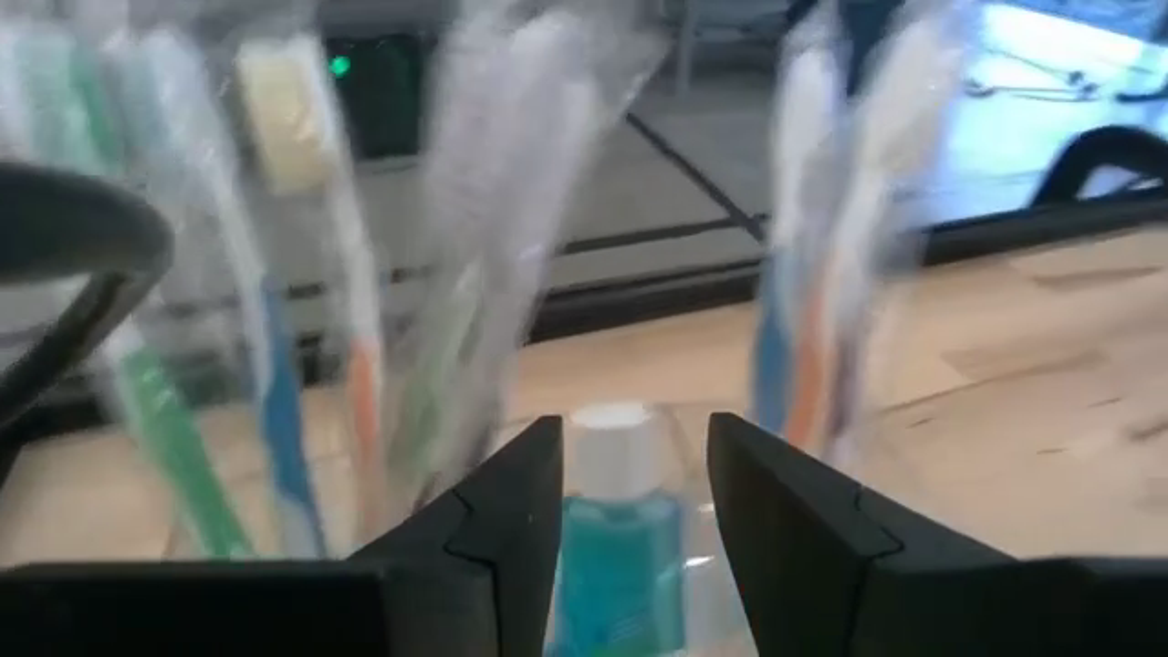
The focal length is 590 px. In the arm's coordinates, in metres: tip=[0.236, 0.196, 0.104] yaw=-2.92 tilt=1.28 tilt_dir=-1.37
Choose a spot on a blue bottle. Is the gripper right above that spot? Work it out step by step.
Blue bottle: at (623, 550)
Spot straight below the gripper: (611, 619)
Error right in the image ≈ 0.001 m
Error up in the image ≈ 0.010 m
Image right, in the arm's axes = (cos(yaw), sin(yaw)) = (cos(-2.92), sin(-2.92)) = (-0.976, -0.220)
Image up, in the arm's axes = (-sin(yaw), cos(yaw)) = (0.220, -0.976)
Move = error right × image right + error up × image up = 0.001 × (-0.976, -0.220) + 0.010 × (0.220, -0.976) = (0.001, -0.010) m
Target = tip + move = (0.236, 0.196) + (0.001, -0.010) = (0.237, 0.186) m
Distance to move = √(0.001² + (-0.010)²) = 0.010 m
Lined up (within 0.02 m)? 0.010 < 0.02, so yes
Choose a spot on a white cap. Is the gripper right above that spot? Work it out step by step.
White cap: at (617, 453)
Spot straight below the gripper: (611, 619)
Error right in the image ≈ -0.001 m
Error up in the image ≈ 0.024 m
Image right, in the arm's axes = (cos(yaw), sin(yaw)) = (cos(-2.92), sin(-2.92)) = (-0.976, -0.220)
Image up, in the arm's axes = (-sin(yaw), cos(yaw)) = (0.220, -0.976)
Move = error right × image right + error up × image up = -0.001 × (-0.976, -0.220) + 0.024 × (0.220, -0.976) = (0.006, -0.023) m
Target = tip + move = (0.236, 0.196) + (0.006, -0.023) = (0.242, 0.173) m
Distance to move = √(0.006² + (-0.023)²) = 0.024 m
Lined up (within 0.02 m)? 0.024 ≥ 0.02, so no
